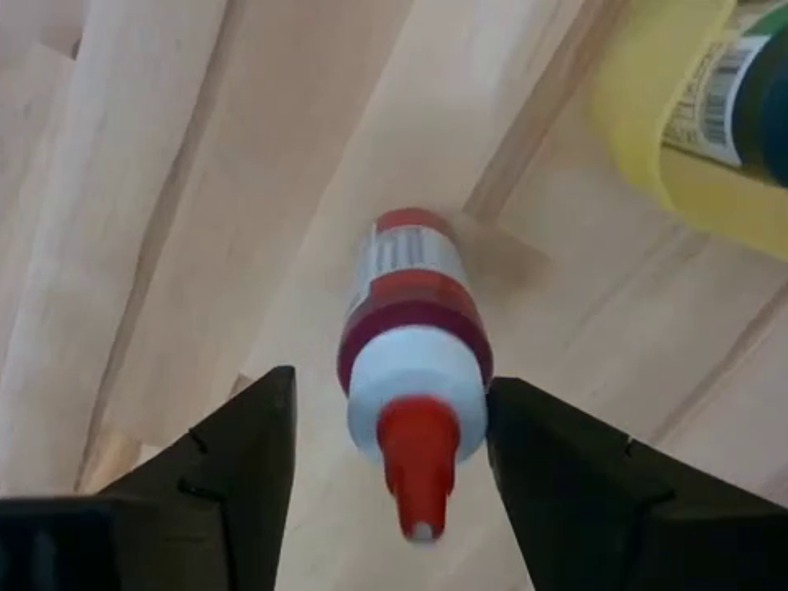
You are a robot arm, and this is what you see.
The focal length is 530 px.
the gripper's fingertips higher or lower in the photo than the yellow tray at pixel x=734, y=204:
lower
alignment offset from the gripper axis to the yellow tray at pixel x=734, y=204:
9 centimeters to the right, then 3 centimeters up
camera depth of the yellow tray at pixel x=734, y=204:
14 centimeters
